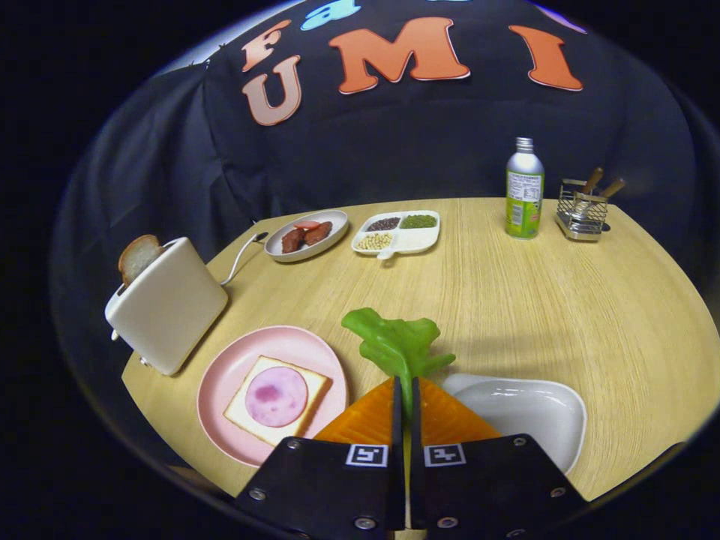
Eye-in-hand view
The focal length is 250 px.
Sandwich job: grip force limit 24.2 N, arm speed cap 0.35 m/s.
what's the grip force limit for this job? 24.2 N
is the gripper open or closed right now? It's closed, with the fingers pinched together on a green leaf.
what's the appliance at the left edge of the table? It's a white toaster with a slice of bread sticking out of the top.
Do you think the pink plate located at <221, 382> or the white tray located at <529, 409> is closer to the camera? the white tray
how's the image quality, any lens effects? The scene is well lit and fairly sharp, with strong fisheye distortion and dark corners.
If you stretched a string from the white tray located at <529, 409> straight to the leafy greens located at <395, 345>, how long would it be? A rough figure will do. approx. 13 cm
